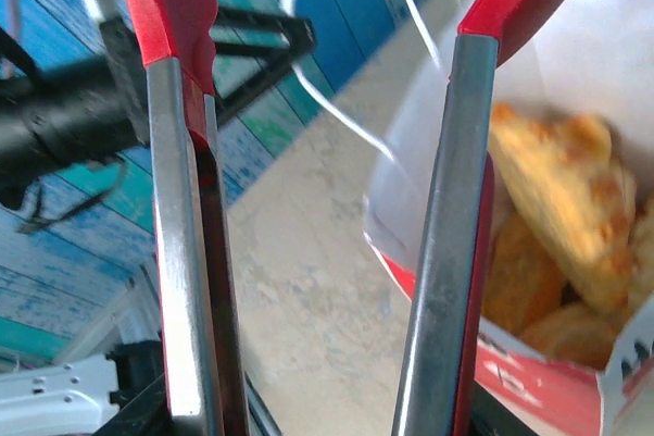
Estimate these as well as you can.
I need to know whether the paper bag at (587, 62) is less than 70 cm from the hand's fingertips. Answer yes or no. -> Yes
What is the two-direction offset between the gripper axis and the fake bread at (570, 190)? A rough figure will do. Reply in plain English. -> The sideways and vertical offset from the gripper's axis to the fake bread at (570, 190) is 15 cm to the right and 2 cm down.
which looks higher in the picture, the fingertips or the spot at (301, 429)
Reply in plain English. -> In the picture, the fingertips appear higher than the spot at (301, 429).
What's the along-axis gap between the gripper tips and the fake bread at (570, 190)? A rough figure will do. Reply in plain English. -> In the pointing direction, the distance still to close between the jaws and the fake bread at (570, 190) is 16 cm.
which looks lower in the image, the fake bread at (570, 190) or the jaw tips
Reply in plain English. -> The jaw tips are lower in the image.
